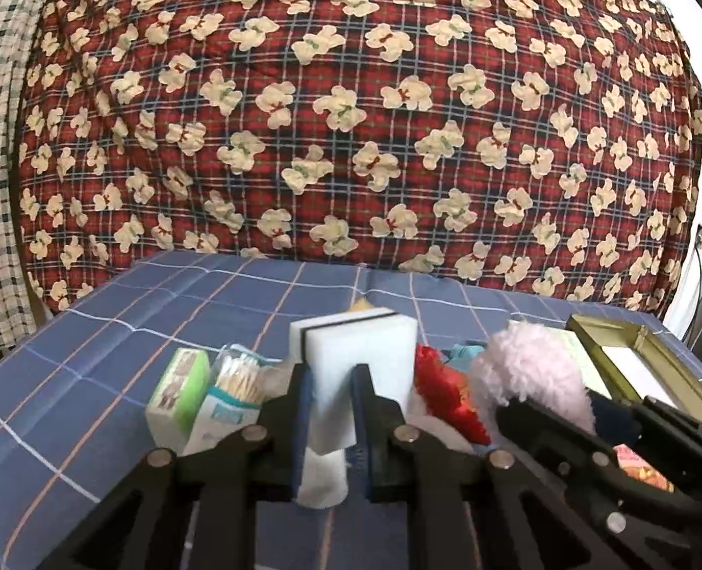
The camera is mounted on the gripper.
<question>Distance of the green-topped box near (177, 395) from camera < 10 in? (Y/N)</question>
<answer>Y</answer>
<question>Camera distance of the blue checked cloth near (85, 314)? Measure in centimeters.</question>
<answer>27.9 cm</answer>
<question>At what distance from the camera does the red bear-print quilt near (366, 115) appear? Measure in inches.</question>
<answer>15.9 in</answer>
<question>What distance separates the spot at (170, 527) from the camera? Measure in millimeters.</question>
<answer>44 mm</answer>
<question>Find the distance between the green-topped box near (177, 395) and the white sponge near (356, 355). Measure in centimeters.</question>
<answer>11.4 cm</answer>
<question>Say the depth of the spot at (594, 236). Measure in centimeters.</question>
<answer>49.0 cm</answer>
